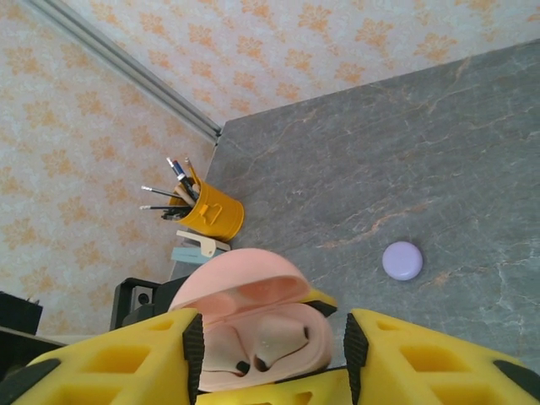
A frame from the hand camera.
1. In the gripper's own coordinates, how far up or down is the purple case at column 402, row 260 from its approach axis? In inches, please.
6.9 in down
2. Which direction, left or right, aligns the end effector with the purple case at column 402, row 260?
right
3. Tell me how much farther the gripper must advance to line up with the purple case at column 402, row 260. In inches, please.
roughly 10.5 in
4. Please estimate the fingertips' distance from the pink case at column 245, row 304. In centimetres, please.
roughly 2.0 cm
